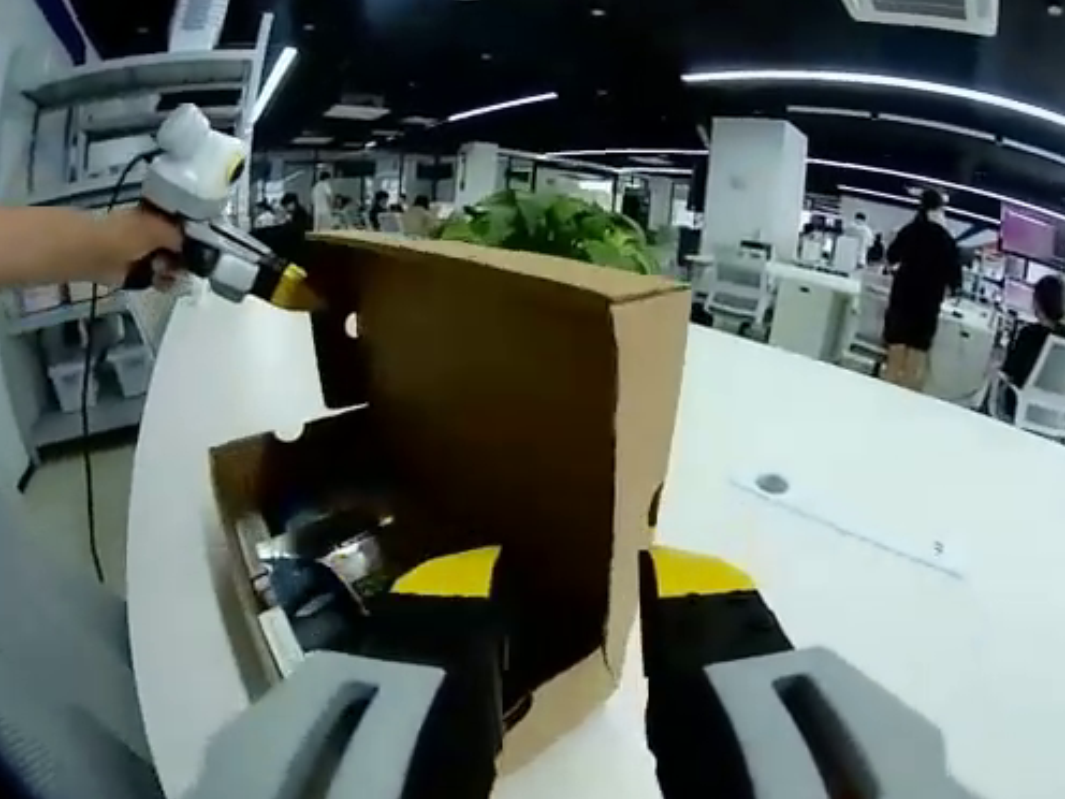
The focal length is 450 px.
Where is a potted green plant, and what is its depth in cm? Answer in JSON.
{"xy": [540, 222], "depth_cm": 63.1}
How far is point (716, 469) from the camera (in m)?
0.486
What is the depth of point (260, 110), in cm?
415.2
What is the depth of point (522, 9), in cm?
280.8
